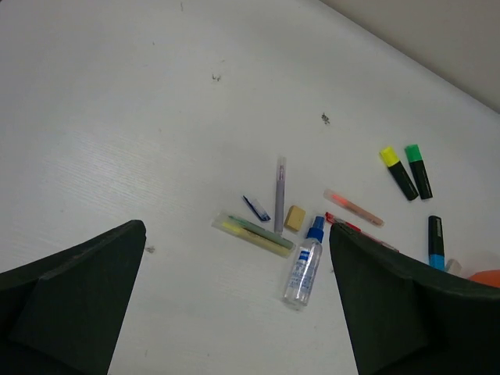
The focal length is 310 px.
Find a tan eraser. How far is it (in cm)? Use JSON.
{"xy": [295, 215], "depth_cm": 44.2}
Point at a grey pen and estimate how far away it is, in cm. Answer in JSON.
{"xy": [282, 162], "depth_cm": 47.2}
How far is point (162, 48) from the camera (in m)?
0.452
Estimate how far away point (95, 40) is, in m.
0.419
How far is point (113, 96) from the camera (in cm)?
40.6
